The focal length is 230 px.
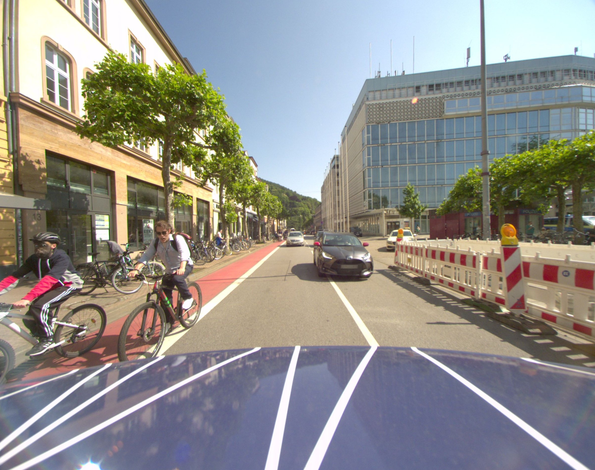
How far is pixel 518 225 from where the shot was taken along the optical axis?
17379 mm

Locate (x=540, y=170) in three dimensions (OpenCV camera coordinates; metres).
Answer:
(11.21, -2.99, 10.37)

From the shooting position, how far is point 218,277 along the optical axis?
8804mm

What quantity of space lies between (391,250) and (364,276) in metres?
9.02

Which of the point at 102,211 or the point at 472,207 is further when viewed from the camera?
the point at 472,207

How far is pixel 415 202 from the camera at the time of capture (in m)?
28.5

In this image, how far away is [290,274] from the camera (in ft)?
28.6

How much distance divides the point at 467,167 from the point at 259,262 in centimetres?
4658

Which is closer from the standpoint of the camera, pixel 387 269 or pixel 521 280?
pixel 521 280

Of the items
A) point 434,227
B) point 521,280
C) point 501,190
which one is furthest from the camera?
point 434,227

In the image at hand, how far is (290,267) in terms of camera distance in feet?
33.8

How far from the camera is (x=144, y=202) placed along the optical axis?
940 inches

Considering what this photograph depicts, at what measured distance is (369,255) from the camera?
15.1 metres

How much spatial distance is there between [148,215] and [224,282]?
31.7 feet

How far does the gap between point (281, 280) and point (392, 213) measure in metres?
32.4

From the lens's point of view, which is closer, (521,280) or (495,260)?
(521,280)

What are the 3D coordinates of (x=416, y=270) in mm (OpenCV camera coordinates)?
(3840, 1156, 7272)

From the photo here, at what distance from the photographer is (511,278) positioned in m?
3.71

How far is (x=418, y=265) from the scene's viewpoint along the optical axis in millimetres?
7140

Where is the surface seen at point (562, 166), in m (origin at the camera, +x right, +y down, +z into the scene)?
(11.45, -2.93, 9.70)

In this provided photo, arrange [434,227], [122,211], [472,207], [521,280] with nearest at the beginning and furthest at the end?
1. [521,280]
2. [122,211]
3. [472,207]
4. [434,227]

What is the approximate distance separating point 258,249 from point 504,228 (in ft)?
59.7

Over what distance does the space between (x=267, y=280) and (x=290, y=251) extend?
32.0ft
